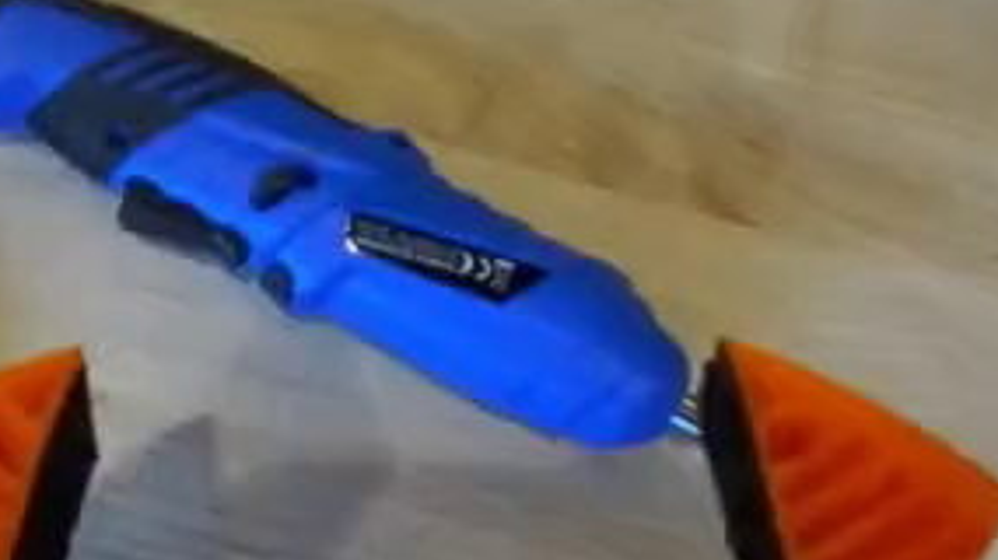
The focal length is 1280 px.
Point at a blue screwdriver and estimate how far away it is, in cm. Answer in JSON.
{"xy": [306, 208], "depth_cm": 31.8}
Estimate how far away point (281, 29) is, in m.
0.368
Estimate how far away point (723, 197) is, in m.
0.375
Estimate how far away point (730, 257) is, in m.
0.372
